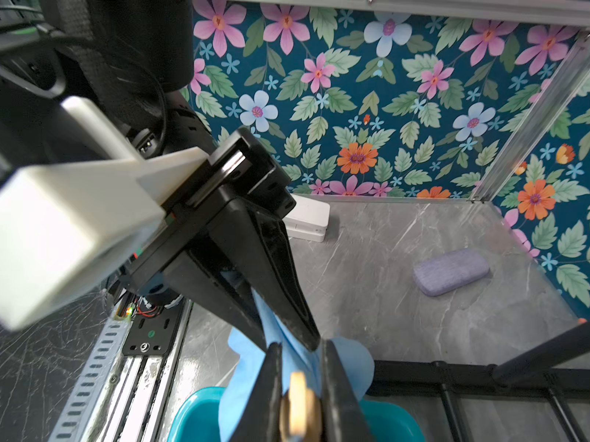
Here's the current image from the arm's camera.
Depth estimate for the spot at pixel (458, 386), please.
Roughly 14.2 inches
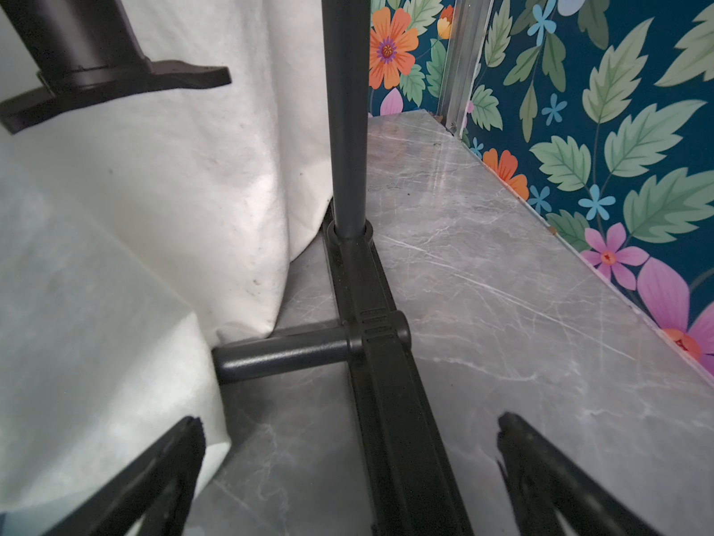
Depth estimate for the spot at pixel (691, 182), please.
Roughly 9.6 inches
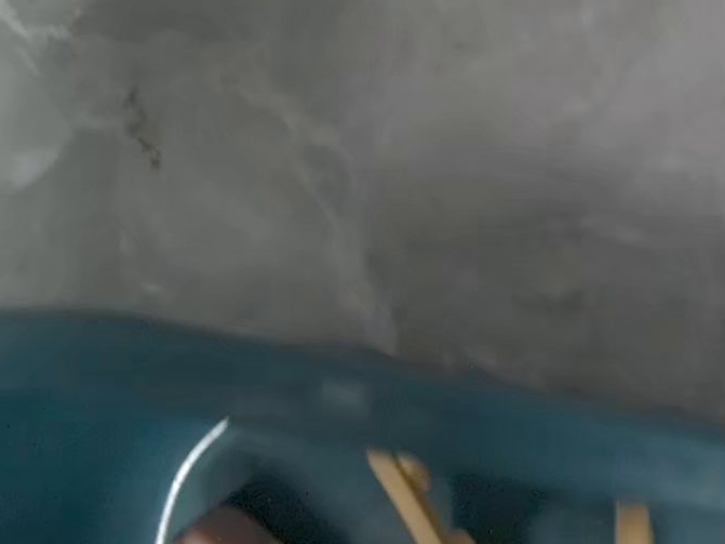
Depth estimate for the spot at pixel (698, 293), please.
Roughly 4.1 inches
